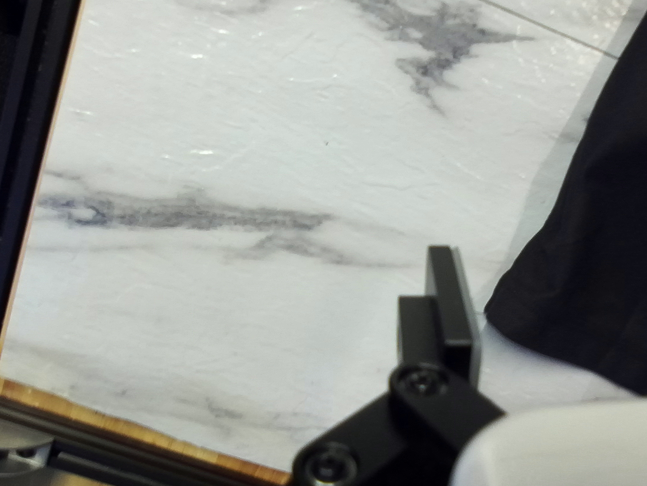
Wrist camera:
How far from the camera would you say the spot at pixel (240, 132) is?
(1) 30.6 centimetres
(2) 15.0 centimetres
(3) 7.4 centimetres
1
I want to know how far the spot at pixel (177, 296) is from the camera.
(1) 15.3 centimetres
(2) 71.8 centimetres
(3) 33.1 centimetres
3
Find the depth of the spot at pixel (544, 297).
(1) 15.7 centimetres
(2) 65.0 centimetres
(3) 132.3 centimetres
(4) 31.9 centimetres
4
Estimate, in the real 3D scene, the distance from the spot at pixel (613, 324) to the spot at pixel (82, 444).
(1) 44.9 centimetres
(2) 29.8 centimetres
2
